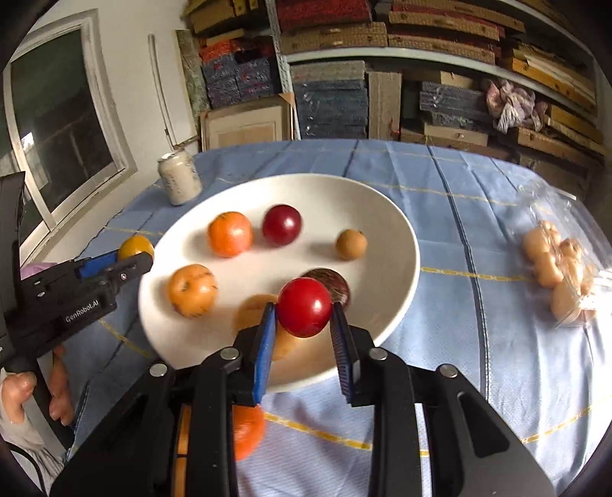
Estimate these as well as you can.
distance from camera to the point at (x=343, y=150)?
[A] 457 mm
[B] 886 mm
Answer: [A]
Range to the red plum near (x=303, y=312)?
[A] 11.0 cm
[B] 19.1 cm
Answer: [A]
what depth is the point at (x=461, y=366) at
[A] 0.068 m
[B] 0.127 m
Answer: [B]
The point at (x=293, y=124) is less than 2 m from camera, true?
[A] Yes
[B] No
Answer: [A]
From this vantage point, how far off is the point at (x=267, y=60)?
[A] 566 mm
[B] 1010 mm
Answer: [B]
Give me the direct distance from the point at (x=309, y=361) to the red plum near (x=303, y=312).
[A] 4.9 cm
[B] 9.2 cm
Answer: [A]
